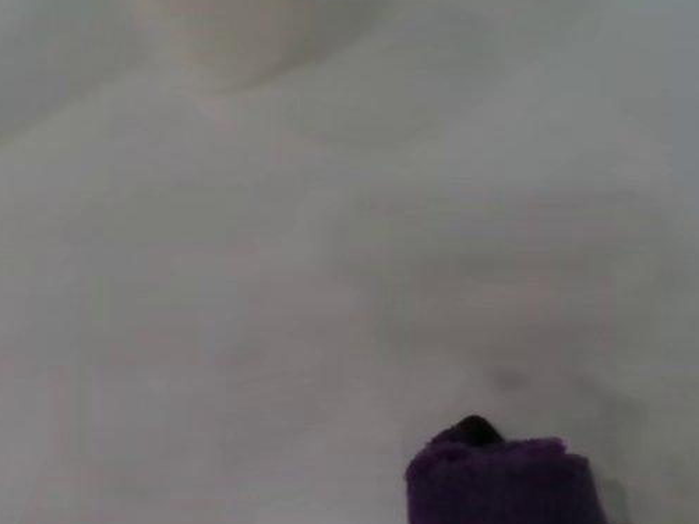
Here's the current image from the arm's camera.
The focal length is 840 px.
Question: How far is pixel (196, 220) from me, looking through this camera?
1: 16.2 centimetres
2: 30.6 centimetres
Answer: 2

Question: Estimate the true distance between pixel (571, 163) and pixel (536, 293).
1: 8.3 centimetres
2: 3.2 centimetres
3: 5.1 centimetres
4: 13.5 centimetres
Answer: 3

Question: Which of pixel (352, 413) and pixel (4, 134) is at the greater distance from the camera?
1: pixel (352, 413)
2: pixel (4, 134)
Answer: 2

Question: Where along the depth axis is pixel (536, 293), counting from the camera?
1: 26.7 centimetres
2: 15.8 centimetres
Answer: 1

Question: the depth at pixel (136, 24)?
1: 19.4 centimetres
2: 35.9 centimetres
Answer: 2

